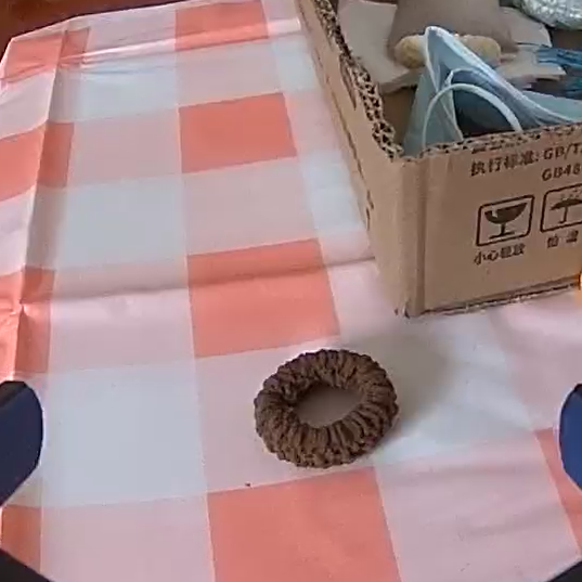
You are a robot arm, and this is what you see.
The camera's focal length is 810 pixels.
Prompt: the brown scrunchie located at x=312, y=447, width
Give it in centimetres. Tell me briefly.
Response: 4.6 centimeters, roughly.

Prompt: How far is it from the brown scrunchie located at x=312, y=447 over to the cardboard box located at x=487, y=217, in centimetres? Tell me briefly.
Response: roughly 9.5 centimeters

